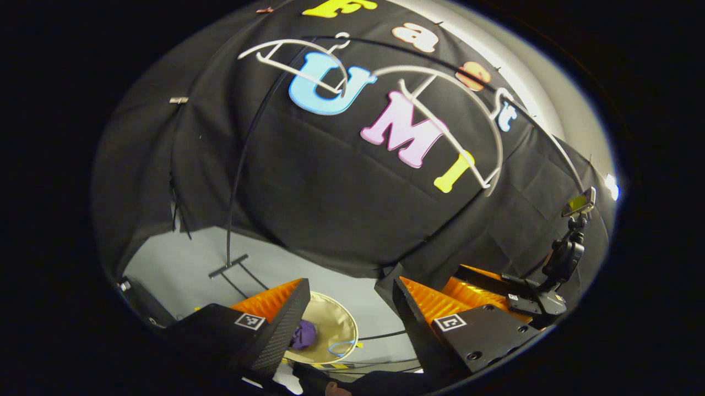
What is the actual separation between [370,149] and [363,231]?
1.615ft

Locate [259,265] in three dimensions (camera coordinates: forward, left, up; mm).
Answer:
(905, 563, -453)

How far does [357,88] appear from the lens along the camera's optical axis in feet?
1.891

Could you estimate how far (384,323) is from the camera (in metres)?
0.853

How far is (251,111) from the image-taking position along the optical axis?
1.882ft

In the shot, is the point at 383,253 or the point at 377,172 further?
the point at 383,253

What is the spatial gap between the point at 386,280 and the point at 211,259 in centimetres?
116.8

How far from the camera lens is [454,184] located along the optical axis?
2.661ft

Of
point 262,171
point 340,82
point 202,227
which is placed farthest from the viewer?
point 202,227

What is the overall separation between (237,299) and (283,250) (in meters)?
0.499

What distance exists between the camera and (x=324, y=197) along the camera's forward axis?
0.829m

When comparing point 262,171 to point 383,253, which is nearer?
point 262,171

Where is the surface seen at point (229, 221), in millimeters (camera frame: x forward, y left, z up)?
(615, 521, -102)

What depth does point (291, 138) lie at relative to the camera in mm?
673

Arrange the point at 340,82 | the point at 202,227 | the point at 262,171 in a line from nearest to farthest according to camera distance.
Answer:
the point at 340,82
the point at 262,171
the point at 202,227

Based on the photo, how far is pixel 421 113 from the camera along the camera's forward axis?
64.3cm

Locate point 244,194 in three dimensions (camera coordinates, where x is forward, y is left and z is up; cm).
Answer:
(82.4, 57.9, 3.9)

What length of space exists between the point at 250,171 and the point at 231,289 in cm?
75.8

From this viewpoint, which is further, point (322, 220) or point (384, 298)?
point (384, 298)

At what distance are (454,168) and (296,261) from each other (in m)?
1.115

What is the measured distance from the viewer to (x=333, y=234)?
95.2cm

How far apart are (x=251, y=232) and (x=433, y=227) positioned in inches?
44.22

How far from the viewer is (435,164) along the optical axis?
75.8cm
